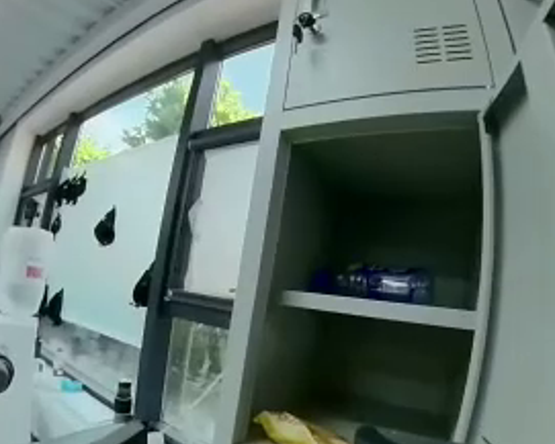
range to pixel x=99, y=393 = 5 feet
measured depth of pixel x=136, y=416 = 4 feet
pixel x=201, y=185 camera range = 5 feet
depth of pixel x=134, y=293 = 5 feet
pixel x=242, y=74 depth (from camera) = 5 feet
